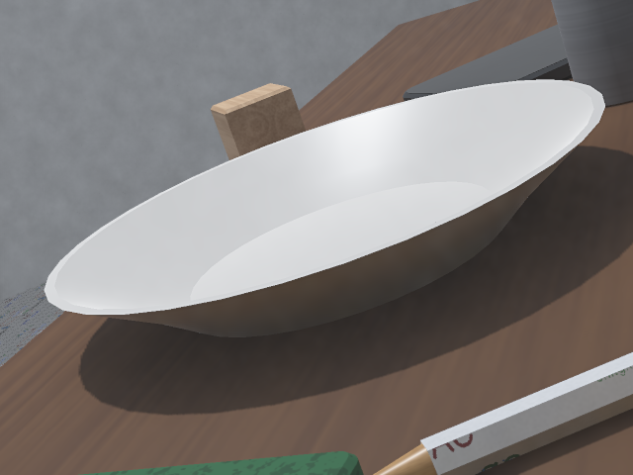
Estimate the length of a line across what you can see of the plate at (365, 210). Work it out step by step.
Real size: about 13.4 cm
Opposite edges: (67, 310), (583, 138)
Size in pixels = sqrt((583 - 67)^2 + (310 - 138)^2) = 544 px
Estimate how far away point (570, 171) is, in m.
0.326
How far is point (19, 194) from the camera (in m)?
3.711
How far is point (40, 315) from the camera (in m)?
3.392
